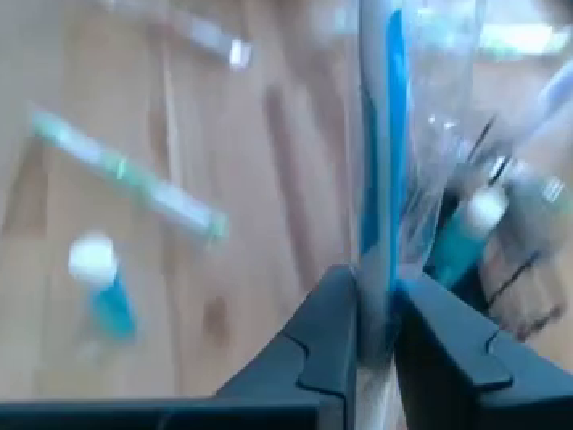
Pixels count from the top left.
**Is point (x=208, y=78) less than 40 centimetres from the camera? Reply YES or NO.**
NO.

